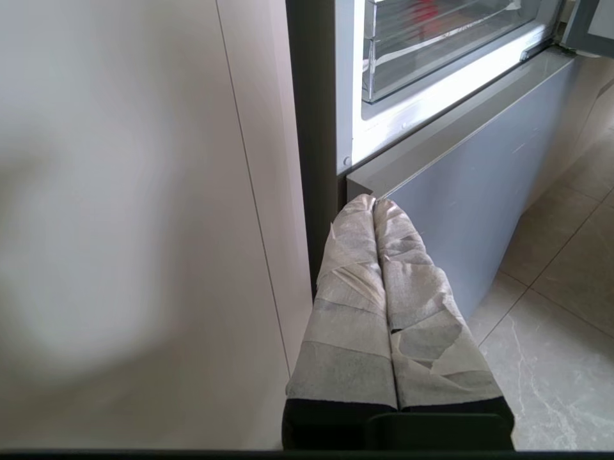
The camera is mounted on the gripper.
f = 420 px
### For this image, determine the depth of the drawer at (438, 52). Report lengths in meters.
0.58m

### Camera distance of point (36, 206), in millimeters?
286mm

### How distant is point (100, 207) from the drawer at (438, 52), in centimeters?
49cm

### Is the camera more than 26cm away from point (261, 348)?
Yes

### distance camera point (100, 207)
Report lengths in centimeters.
32cm

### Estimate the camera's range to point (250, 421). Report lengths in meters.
0.70m

